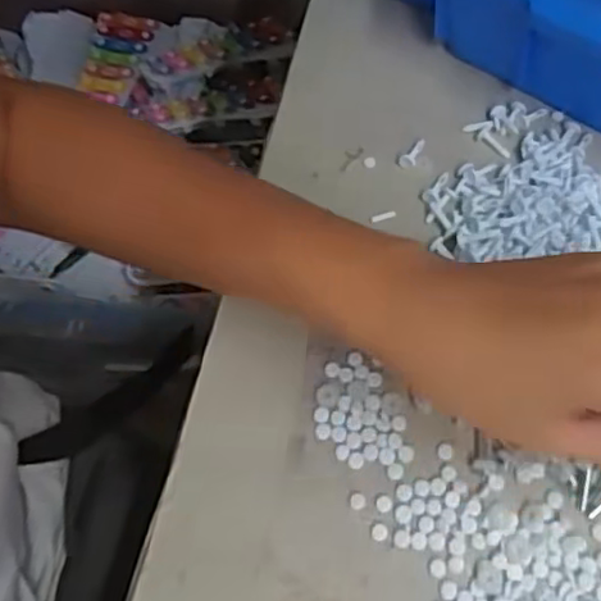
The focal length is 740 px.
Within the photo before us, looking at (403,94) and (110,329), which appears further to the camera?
(110,329)

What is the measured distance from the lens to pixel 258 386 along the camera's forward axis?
395mm

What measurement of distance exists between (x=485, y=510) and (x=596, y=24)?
0.248 meters

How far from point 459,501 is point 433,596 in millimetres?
40

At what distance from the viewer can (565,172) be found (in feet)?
1.351

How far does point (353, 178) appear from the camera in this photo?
17.71 inches

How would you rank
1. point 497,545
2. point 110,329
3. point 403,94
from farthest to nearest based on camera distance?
1. point 110,329
2. point 403,94
3. point 497,545

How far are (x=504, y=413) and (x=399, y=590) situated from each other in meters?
0.110

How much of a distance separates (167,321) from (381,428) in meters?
0.413

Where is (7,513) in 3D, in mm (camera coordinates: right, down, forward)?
(-135, 96, 404)

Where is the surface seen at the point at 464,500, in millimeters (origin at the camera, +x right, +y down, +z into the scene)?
(78, 90, 360)

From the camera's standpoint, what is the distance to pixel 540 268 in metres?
0.305

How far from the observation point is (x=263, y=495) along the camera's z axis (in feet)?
1.229

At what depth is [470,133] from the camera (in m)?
0.445

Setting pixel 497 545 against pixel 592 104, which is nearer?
pixel 497 545

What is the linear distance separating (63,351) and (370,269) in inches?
19.95

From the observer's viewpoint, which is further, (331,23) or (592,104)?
(331,23)

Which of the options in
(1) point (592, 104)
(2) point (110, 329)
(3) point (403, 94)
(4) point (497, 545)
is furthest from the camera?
(2) point (110, 329)

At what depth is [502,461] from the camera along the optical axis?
0.361 meters

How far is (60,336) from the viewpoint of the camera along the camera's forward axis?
0.754 m

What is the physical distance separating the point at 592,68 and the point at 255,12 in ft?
2.777

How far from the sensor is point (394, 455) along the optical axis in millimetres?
374

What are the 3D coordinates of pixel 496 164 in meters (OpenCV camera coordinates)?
(0.121, -0.083, 0.435)
